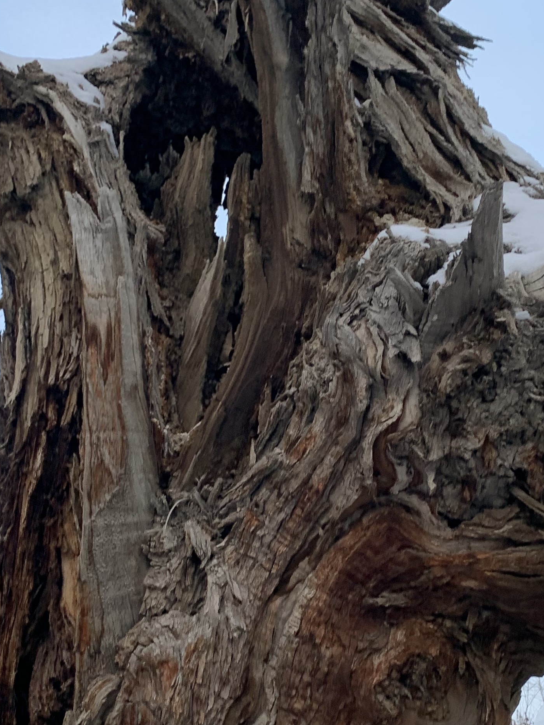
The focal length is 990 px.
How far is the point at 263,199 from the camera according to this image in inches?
138

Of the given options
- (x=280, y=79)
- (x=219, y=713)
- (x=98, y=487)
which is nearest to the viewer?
(x=219, y=713)

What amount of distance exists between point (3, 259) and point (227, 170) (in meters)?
1.03

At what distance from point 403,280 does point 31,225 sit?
155 cm

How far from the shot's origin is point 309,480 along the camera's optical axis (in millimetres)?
2566

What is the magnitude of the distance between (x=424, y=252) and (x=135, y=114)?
66.7 inches

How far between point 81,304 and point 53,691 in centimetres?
121

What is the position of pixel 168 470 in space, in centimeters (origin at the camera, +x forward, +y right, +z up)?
(308, -32, -34)

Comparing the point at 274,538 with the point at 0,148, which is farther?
the point at 0,148

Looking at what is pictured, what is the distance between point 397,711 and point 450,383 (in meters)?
0.87

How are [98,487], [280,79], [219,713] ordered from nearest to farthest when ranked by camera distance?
[219,713]
[98,487]
[280,79]

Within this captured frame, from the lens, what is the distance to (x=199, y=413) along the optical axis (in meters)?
3.44

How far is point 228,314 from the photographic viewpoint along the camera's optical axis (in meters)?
3.61

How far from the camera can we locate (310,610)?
98.3 inches

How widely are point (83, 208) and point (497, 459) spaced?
1565 mm

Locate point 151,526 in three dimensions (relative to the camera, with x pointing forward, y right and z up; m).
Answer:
(2.91, -0.35, -0.48)

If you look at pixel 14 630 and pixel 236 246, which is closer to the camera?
pixel 14 630

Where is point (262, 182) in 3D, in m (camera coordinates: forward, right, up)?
(3.51, -0.03, 0.62)

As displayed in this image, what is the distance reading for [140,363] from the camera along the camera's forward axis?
3.09 m

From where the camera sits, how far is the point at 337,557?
2.52 meters

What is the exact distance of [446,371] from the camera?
100 inches

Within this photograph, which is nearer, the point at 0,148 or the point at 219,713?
the point at 219,713

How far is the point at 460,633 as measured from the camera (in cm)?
261
